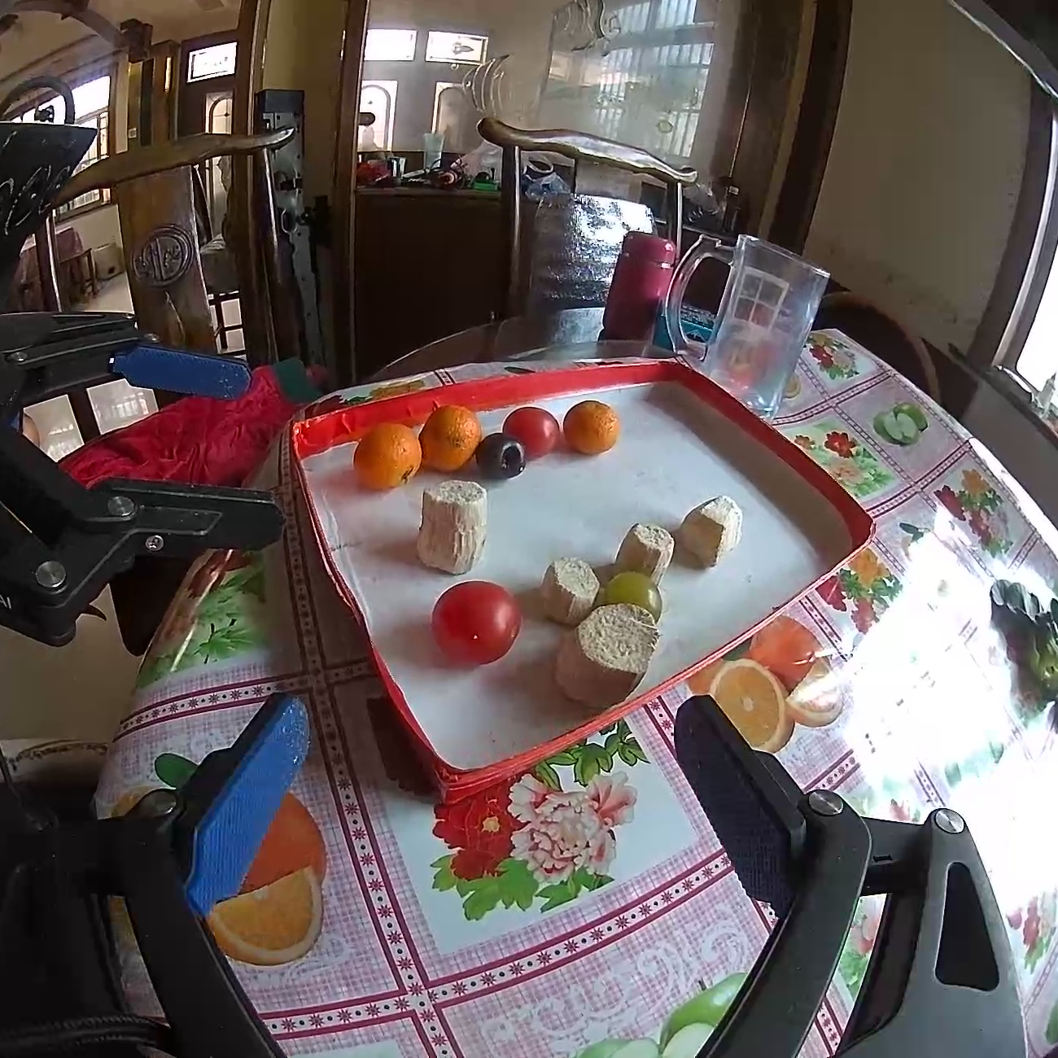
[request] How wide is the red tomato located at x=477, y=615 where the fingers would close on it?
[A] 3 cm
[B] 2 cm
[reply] A
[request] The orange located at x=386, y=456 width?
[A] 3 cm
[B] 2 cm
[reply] A
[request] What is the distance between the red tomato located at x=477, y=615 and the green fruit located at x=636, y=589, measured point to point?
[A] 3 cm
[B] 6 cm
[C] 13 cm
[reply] B
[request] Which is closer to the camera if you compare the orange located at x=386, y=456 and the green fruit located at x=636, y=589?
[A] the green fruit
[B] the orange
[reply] A
